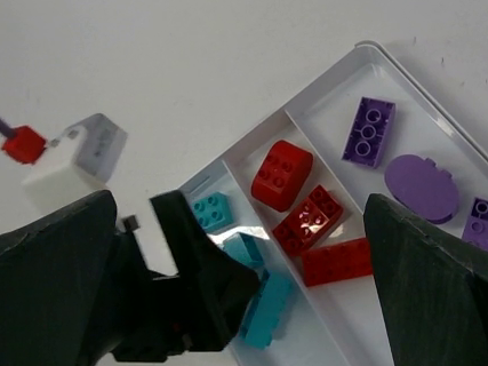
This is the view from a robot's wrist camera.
Suppose the small teal brick at pixel 213,213 leans over sideways onto the purple rectangular brick at pixel 370,128. Which side of the small teal brick at pixel 213,213 should be propped, left or right, camera's view?
right
Between the claim that the purple rectangular brick at pixel 370,128 is further left than the small teal brick at pixel 213,213 and the claim that the small teal brick at pixel 213,213 is further left than the purple rectangular brick at pixel 370,128, which is mistaken, the second claim or the first claim?
the first claim
